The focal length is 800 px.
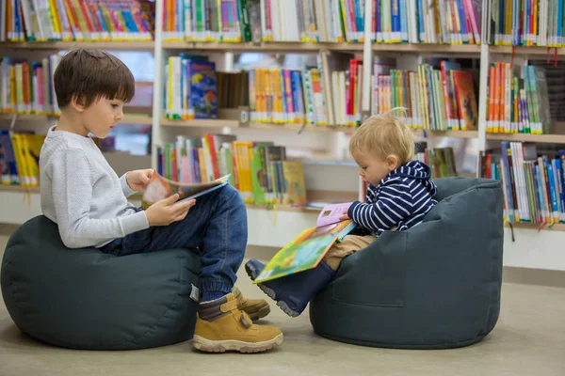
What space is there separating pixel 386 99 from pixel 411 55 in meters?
0.35

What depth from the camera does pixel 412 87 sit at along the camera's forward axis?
393cm

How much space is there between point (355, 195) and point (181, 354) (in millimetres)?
2312

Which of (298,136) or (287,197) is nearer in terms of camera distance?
(287,197)

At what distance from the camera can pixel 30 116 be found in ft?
15.5

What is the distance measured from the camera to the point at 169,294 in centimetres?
231

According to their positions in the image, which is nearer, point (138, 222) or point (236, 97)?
point (138, 222)

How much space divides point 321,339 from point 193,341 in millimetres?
412

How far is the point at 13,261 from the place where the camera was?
7.64 feet

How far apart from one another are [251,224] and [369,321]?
6.38 ft

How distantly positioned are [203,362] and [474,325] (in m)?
0.83

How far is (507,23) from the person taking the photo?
147 inches

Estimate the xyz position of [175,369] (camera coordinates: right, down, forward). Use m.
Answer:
(-0.28, 0.48, 2.12)

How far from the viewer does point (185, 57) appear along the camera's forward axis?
4.34 metres

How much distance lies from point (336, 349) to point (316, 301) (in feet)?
0.58

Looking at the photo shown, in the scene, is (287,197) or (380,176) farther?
(287,197)

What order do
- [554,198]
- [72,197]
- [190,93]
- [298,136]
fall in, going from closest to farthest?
[72,197]
[554,198]
[190,93]
[298,136]

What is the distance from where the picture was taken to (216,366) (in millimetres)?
2178

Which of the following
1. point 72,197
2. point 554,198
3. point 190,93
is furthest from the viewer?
point 190,93

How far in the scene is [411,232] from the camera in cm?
235

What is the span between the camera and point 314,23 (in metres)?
4.08

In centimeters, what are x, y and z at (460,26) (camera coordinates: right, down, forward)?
(85, -77, 383)

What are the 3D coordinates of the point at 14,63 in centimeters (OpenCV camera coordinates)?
(-161, -75, 482)
